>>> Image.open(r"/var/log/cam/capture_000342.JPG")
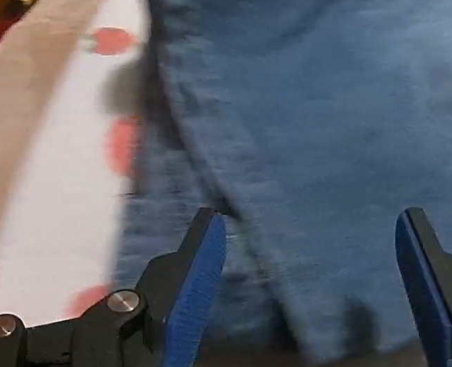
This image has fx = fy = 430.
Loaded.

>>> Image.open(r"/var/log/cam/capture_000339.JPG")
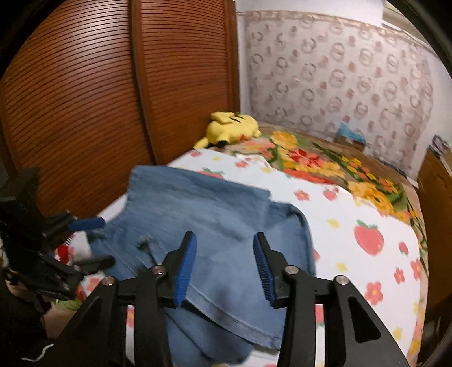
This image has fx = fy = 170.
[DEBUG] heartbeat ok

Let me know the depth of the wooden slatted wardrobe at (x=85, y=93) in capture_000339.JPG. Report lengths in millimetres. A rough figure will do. The camera sees the wooden slatted wardrobe at (x=85, y=93) in capture_000339.JPG at a depth of 396 millimetres.
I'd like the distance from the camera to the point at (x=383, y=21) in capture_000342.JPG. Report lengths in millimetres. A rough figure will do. The distance between the lens and the point at (x=383, y=21) in capture_000342.JPG is 176 millimetres.
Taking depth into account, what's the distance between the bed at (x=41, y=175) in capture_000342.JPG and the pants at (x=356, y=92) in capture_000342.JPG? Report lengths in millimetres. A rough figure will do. The estimated distance from the pants at (x=356, y=92) in capture_000342.JPG to the bed at (x=41, y=175) in capture_000342.JPG is 139 millimetres.
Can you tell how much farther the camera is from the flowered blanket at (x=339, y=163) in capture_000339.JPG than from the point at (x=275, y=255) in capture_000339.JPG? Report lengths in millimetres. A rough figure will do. How much farther the flowered blanket at (x=339, y=163) in capture_000339.JPG is than the point at (x=275, y=255) in capture_000339.JPG from the camera: 827 millimetres.
